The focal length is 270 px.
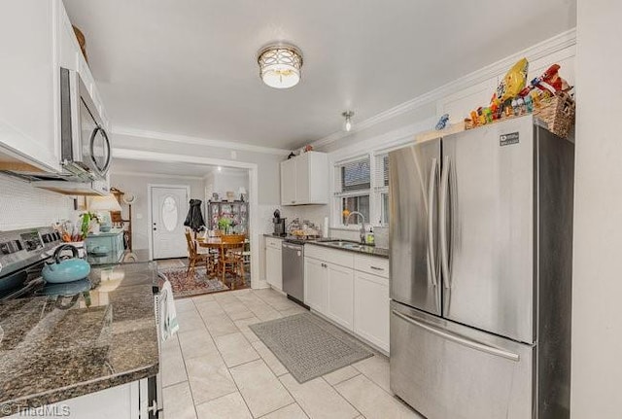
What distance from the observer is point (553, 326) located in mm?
1391

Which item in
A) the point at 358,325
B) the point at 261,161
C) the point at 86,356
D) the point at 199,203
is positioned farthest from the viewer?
the point at 199,203

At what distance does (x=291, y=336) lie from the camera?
9.11 ft

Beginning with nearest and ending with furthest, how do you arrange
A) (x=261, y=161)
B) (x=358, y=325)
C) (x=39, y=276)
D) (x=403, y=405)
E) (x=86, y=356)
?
(x=86, y=356) < (x=39, y=276) < (x=403, y=405) < (x=358, y=325) < (x=261, y=161)

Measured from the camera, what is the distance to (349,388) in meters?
2.00

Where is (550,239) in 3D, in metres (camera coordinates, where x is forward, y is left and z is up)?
(1.36, -1.19, -0.15)

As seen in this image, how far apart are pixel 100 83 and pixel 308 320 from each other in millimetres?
3127

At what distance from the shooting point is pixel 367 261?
8.23 ft

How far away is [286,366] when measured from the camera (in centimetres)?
225

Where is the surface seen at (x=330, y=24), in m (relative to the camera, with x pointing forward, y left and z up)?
(1.71, -0.12, 1.15)

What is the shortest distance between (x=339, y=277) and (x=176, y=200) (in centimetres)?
661

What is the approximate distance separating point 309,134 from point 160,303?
3151 millimetres

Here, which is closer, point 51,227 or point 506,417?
point 506,417

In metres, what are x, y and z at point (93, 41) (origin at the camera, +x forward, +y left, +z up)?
(1.83, 1.45, 1.12)

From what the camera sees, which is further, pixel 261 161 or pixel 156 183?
pixel 156 183

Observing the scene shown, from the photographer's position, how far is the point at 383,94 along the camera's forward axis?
2697mm

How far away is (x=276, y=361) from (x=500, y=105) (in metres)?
2.51

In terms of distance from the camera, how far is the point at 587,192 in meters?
1.34

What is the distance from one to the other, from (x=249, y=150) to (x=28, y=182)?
3.03m

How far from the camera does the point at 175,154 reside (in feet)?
12.8

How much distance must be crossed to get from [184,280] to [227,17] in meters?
4.68

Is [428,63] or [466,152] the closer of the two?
[466,152]

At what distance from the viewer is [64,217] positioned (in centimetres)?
241
